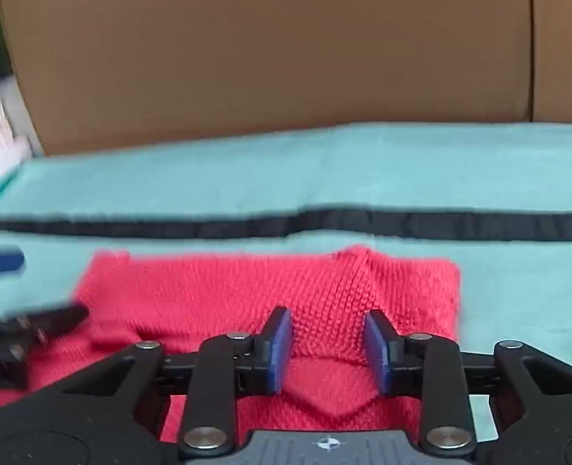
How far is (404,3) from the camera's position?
12.68 inches

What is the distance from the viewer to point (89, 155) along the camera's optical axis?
1.732ft

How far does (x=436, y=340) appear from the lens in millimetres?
94

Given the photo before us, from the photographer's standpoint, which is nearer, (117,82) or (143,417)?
(143,417)

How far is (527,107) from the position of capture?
34.2 cm

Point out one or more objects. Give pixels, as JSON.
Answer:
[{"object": "cardigan", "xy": [226, 293]}]

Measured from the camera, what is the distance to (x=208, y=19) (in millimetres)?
381

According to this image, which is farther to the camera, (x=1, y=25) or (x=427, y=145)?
(x=1, y=25)

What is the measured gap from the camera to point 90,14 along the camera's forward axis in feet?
1.339

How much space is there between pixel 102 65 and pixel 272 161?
0.263 metres

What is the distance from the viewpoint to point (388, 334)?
0.109 metres

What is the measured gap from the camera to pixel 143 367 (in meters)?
0.082

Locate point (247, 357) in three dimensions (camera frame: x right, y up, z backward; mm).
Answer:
(-10, -30, -96)

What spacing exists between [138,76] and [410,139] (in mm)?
315

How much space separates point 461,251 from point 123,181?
345mm

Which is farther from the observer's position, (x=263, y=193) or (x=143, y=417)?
(x=263, y=193)

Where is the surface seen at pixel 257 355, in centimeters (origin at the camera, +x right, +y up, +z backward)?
(-0.7, -3.0, -9.6)

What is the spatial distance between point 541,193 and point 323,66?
9.27 inches
